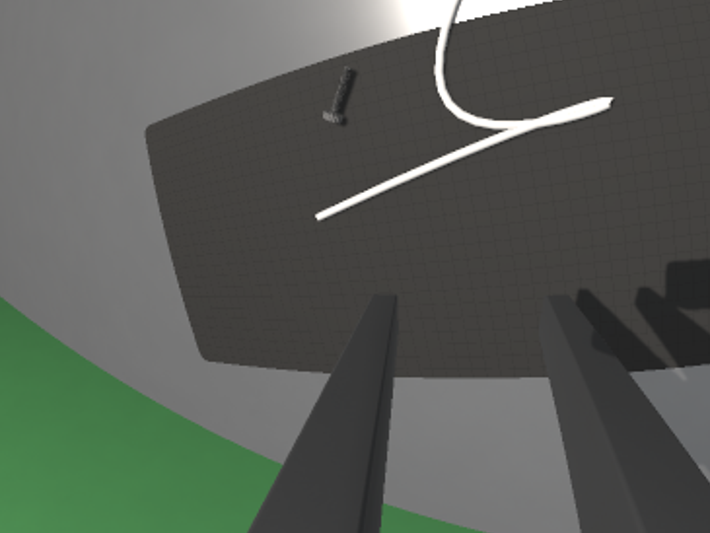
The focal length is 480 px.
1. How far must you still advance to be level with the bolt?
That'd be 23.2 centimetres.
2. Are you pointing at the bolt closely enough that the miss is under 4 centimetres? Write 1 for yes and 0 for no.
0
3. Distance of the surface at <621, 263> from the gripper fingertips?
20.5 centimetres, roughly.
